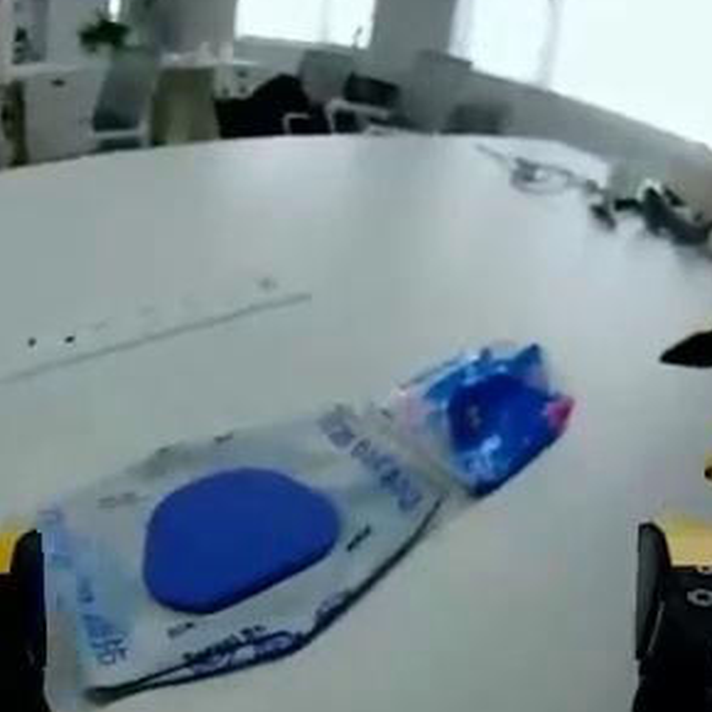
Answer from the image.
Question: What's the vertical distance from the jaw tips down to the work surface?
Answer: I'd estimate 135 mm.

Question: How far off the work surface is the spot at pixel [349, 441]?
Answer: Its height is 16 mm.

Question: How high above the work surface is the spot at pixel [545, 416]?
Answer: It's 15 mm up.

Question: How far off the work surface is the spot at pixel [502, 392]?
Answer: It's 21 mm up.

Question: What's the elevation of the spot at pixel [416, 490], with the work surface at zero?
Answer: Its height is 19 mm.

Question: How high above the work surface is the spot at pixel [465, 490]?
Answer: Its height is 0 mm.

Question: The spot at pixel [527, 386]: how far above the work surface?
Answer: It's 19 mm up.

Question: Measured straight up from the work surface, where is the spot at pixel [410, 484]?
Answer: Its height is 20 mm.

